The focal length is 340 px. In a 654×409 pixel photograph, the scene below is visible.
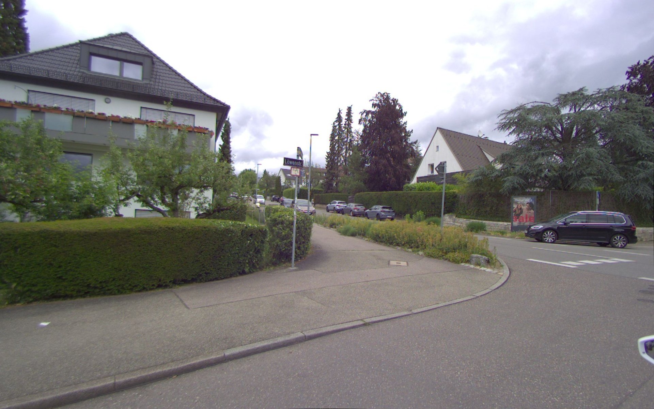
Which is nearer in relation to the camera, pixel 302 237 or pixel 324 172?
pixel 302 237

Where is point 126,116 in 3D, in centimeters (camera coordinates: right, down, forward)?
(-1019, -439, 1686)

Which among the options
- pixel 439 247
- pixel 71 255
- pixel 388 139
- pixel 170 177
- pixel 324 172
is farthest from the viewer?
pixel 324 172

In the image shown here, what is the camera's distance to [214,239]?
6903mm

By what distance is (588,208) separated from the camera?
2318 cm

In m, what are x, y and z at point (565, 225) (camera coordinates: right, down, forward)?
(11.43, 0.84, 16.22)

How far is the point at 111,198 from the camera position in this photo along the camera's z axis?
314 inches

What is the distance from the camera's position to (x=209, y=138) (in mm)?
19944

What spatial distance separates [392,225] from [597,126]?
1961 cm

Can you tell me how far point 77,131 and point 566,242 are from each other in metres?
23.5

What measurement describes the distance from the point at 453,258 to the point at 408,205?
23370 mm

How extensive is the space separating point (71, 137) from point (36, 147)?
1013 centimetres

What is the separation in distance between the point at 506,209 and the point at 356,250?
63.6ft

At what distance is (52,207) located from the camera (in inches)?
290

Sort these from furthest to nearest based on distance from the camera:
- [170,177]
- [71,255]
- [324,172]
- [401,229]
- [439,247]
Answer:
[324,172], [401,229], [439,247], [170,177], [71,255]

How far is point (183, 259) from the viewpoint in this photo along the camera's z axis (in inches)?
257

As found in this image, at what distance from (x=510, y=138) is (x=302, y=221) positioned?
2779 centimetres

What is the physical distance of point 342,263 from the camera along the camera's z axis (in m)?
8.38

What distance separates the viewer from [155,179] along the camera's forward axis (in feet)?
33.0

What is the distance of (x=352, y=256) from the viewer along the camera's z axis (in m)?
9.60

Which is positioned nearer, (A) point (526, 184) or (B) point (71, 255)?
(B) point (71, 255)

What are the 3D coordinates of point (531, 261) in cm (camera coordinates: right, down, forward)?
(574, 150, 956)

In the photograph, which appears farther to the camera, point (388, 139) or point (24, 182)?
point (388, 139)
